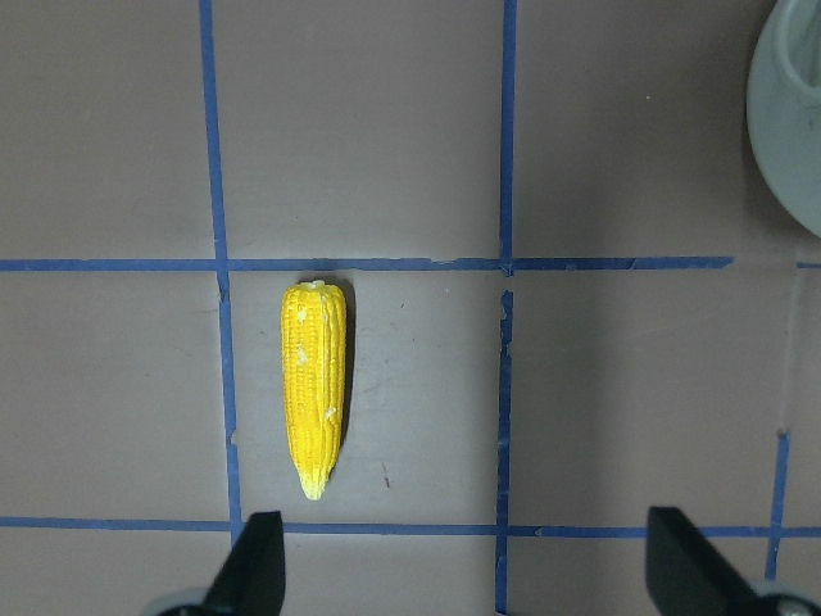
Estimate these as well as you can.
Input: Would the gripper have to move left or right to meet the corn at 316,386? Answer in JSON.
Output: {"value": "left"}
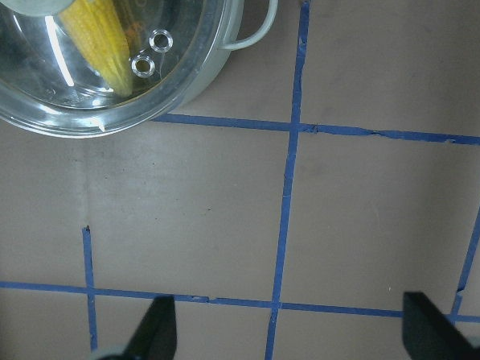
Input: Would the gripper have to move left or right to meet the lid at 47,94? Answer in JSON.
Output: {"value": "left"}
